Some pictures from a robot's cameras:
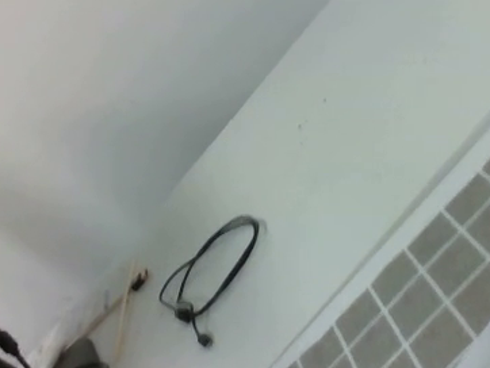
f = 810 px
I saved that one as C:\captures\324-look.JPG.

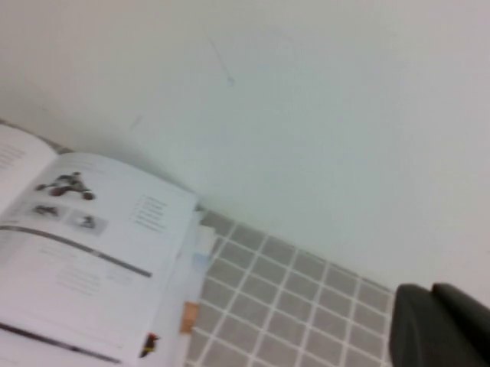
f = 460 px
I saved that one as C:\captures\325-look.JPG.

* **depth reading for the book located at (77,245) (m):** 0.52
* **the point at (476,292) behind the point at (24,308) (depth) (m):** 0.19
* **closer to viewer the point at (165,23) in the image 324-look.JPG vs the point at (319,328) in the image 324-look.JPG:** point at (319,328) in the image 324-look.JPG
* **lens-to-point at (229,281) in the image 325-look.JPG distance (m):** 0.58
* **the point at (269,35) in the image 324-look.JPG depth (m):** 1.23
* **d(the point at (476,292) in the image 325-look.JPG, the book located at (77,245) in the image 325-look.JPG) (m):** 0.51
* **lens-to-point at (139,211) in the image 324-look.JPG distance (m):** 1.34
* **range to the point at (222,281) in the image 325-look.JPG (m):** 0.58
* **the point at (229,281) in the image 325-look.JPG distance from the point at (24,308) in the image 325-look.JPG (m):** 0.24
